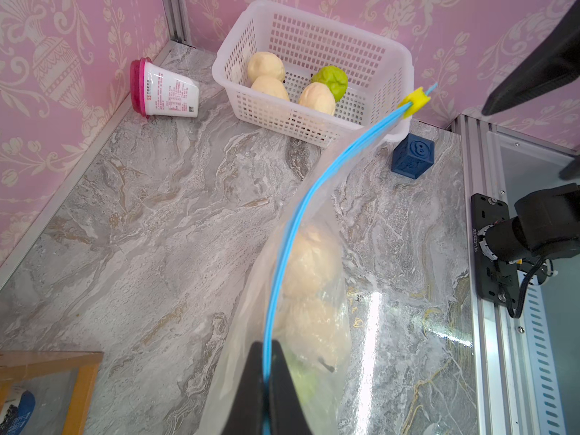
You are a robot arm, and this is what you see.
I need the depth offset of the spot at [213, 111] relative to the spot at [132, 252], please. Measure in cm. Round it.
approximately 13 cm
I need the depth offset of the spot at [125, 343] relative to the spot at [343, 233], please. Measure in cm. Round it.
approximately -13 cm
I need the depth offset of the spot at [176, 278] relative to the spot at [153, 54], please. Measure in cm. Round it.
approximately -17 cm
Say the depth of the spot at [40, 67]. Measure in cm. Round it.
approximately 31 cm
